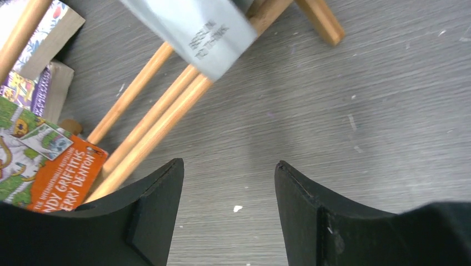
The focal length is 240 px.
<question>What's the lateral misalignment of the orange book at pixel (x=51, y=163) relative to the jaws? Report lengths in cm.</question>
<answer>19.7 cm to the left, more or less.</answer>
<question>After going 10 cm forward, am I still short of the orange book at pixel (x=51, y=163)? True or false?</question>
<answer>False</answer>
